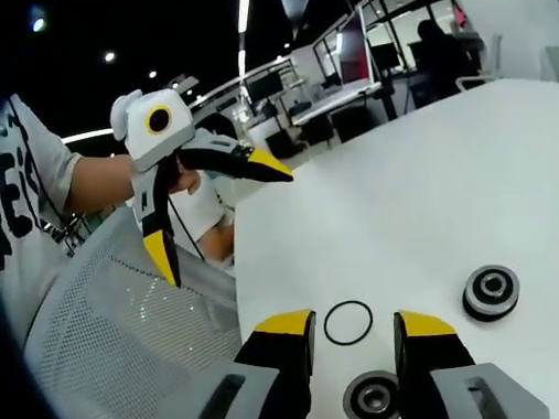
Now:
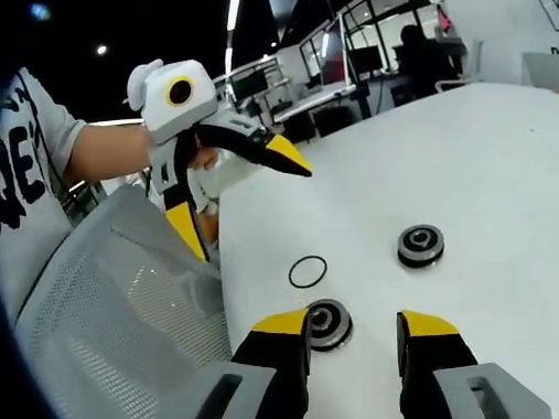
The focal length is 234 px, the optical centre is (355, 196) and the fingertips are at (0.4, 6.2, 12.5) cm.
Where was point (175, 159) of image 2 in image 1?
[155, 186]
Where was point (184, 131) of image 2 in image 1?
[165, 158]
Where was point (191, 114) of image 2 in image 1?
[170, 141]
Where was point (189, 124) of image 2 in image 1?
[169, 150]
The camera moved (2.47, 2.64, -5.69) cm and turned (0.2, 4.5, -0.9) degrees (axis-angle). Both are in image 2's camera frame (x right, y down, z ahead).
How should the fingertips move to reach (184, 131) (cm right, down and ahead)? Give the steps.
In image 1: (165, 158)
Lens distortion: too large to triangulate
Depth: about 18.0 cm
Right of the camera: about -16.8 cm
Down from the camera: about -6.4 cm
Offset = (right, down, depth) - fingertips = (-16.8, -6.4, 18.0) - (0.4, 6.2, 12.5) = (-17.2, -12.6, 5.5) cm
Between the fingers? no
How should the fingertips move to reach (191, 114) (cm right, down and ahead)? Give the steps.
In image 1: (170, 141)
Lens distortion: too large to triangulate
Depth: about 17.2 cm
Right of the camera: about -15.5 cm
Down from the camera: about -7.8 cm
Offset = (right, down, depth) - fingertips = (-15.5, -7.8, 17.2) - (0.4, 6.2, 12.5) = (-15.9, -14.0, 4.7) cm
Between the fingers? no
